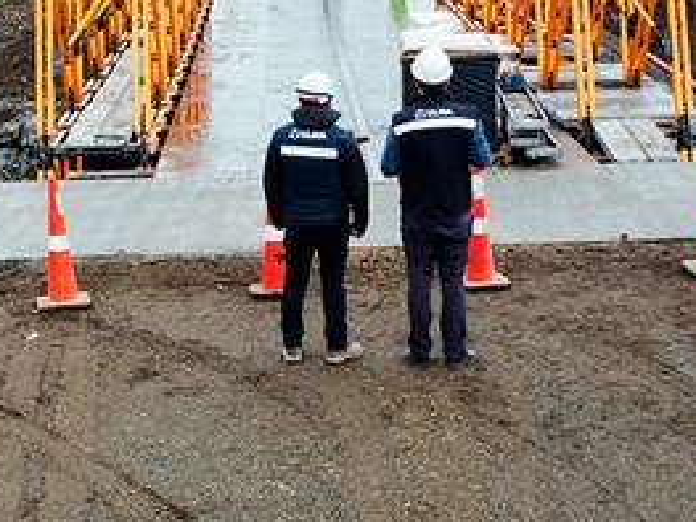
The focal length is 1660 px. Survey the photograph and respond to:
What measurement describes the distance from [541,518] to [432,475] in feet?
2.15

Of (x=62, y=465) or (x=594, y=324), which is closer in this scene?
(x=62, y=465)

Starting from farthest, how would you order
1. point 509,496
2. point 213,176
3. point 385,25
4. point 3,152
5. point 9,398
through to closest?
point 385,25, point 3,152, point 213,176, point 9,398, point 509,496

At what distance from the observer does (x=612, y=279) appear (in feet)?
35.9

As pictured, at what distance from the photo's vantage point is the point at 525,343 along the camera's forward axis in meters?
9.65

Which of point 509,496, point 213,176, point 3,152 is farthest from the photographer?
point 3,152

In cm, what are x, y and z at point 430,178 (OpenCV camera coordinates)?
(44, -44, 895)

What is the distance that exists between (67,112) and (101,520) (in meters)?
9.99

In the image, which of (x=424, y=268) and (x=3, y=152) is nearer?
(x=424, y=268)

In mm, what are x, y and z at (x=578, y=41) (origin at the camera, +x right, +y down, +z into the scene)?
(2206, -2105, 15847)

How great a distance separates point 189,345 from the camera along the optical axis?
9745mm

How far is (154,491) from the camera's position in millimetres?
7657

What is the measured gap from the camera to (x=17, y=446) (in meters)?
8.29

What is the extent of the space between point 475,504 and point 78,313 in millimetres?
3934

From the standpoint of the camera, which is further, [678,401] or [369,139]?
[369,139]

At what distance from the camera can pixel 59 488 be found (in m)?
7.74

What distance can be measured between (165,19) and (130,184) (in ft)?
19.8

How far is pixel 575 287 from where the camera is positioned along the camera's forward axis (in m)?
10.8

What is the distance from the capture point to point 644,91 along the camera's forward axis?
17.8 metres

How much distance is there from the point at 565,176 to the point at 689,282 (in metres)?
3.08

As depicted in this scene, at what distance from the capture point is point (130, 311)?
1048cm

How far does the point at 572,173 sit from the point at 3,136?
7.40 m

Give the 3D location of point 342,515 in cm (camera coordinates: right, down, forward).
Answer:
(-2, 111, 729)
